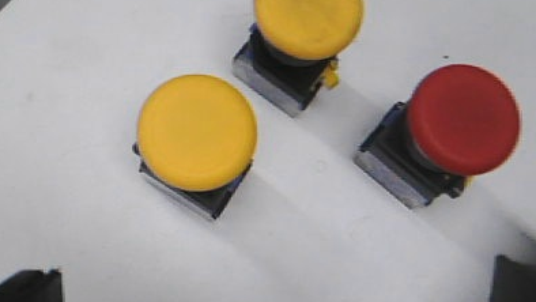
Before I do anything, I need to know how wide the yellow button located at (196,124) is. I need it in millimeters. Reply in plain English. To grasp the yellow button located at (196,124), the gripper must open about 38 millimeters.
